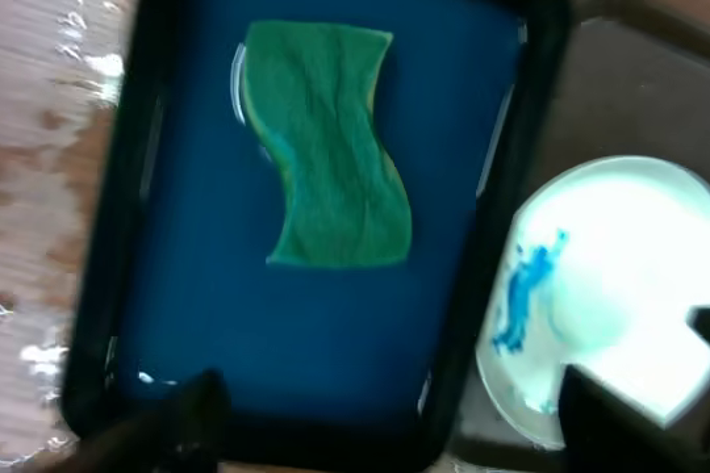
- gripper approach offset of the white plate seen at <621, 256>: 17 cm.
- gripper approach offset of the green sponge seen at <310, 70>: 13 cm.
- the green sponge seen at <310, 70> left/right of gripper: Left.
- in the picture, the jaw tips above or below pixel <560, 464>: Above.
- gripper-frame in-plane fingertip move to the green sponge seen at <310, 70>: 4 cm left / 6 cm up.
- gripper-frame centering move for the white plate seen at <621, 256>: 15 cm right / 6 cm down.
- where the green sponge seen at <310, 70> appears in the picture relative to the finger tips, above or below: Above.
